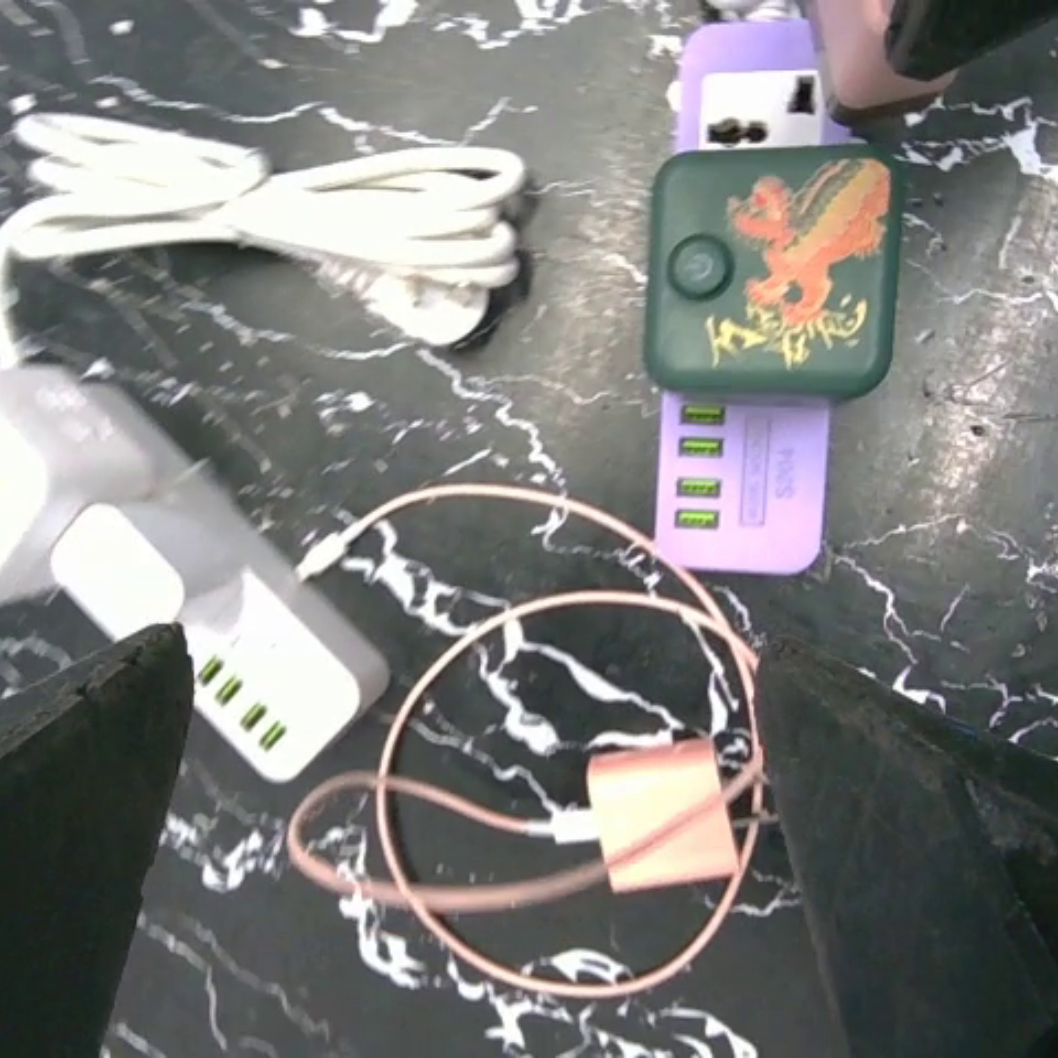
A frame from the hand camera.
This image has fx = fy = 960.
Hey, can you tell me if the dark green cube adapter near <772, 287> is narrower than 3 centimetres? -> no
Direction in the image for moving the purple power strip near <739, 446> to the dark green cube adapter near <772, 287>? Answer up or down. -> up
